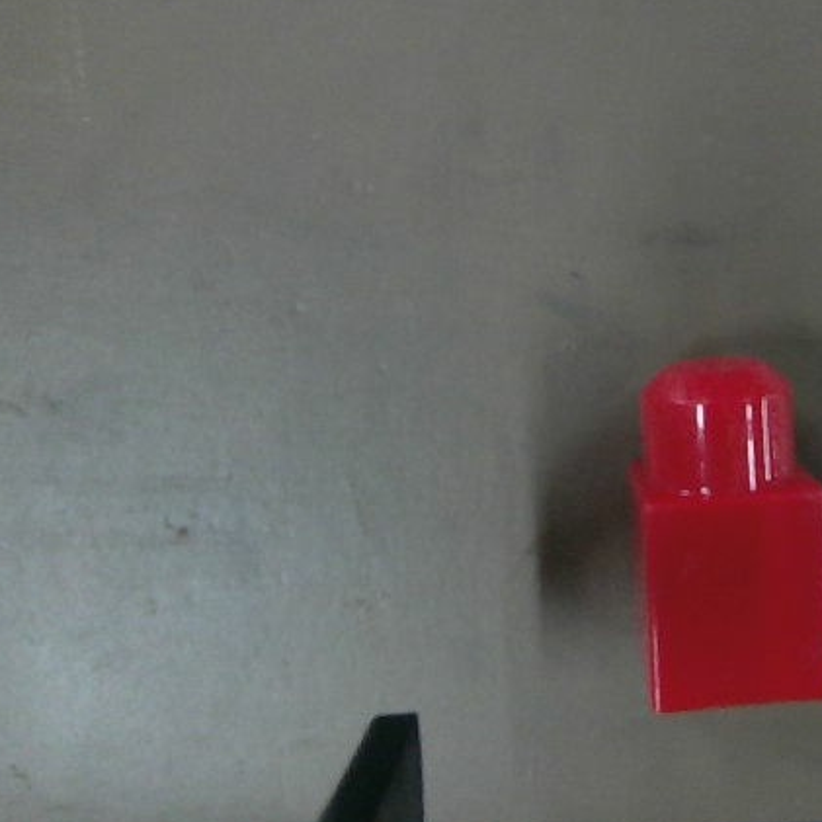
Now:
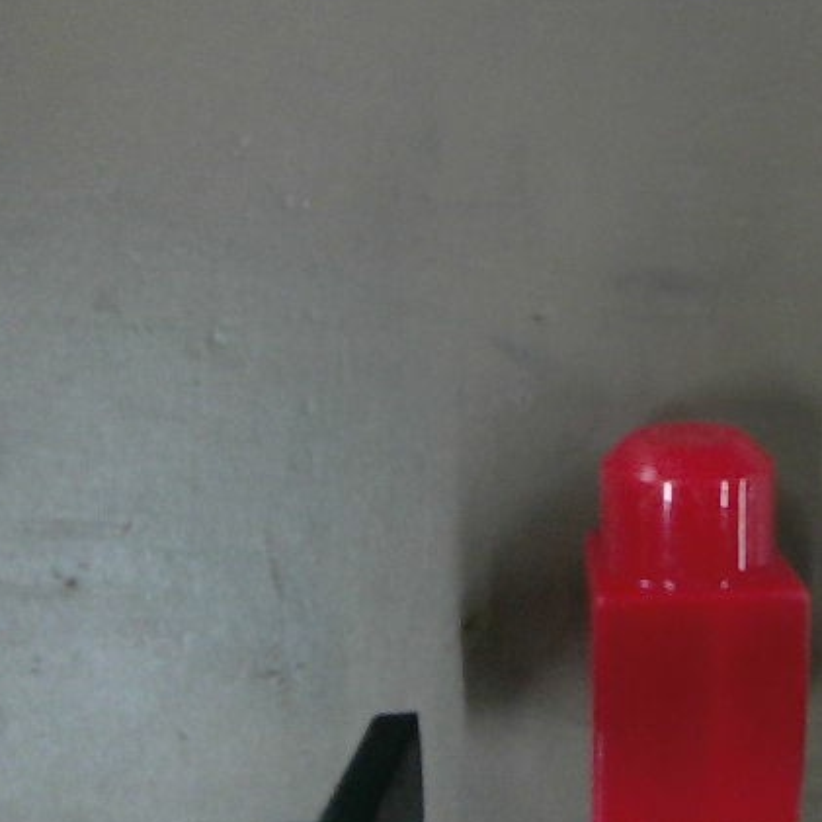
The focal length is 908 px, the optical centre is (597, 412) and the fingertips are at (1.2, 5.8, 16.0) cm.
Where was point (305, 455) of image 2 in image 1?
[380, 408]
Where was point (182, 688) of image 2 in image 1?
[282, 619]
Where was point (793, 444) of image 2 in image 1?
[808, 373]
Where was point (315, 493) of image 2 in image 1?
[390, 440]
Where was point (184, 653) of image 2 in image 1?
[283, 588]
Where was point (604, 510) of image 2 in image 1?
[645, 431]
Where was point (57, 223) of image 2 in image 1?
[157, 216]
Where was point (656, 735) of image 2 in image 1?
[701, 622]
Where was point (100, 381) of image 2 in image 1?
[200, 352]
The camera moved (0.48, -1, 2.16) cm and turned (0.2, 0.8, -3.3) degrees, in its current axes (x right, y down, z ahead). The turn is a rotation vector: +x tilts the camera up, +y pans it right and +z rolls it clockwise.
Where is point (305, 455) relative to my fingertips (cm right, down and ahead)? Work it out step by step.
In image 1: (380, 408)
Lens distortion: small
Without the rotation = (380, 408) rotated by (-0.2, -0.8, 3.3) degrees = (367, 398)
Disparity in x = 367 - 305 = 62 px
Pixels from centre = 367 - 597 = -230 px
Depth = (focal length × move right - pixels from centre × move ahead) / disparity = (908 × 0.48 - (-230) × 2.16) / 62 = (435.84 - (-496.8)) / 62 = 932.64 / 62 = 15.0 cm
Right of the camera = (x - centre x) × depth / focal length = (305 - 597) × 15.0 / 908 = -4.8 cm
Down from the camera = (y - centre y) × depth / focal length = (455 - 412) × 15.0 / 908 = 0.7 cm
From the fingertips = (right, down, depth) - fingertips = (-4.8, 0.7, 15.0) - (1.2, 5.8, 16.0) = (-6.0, -5.1, -1.0) cm
Between the fingers? no
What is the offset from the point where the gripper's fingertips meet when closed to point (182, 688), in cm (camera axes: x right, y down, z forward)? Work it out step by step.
In image 1: (282, 619)
Lens distortion: small
Without the rotation = (282, 619) rotated by (-0.2, -0.8, 3.3) degrees = (256, 604)
Disparity in y = 604 - 688 = -84 px
Pixels from centre = 604 - 412 = 192 px
Depth = (focal length × move down - pixels from centre × move ahead) / disparity = (908 × (-1) - 192 × 2.16) / (-84) = (-908 - 414.72) / (-84) = -1322.72 / (-84) = 15.7 cm
Right of the camera = (x - centre x) × depth / focal length = (182 - 597) × 15.7 / 908 = -7.2 cm
Down from the camera = (y - centre y) × depth / focal length = (688 - 412) × 15.7 / 908 = 4.8 cm
From the fingertips = (right, down, depth) - fingertips = (-7.2, 4.8, 15.7) - (1.2, 5.8, 16.0) = (-8.4, -1.0, -0.3) cm
Between the fingers? no
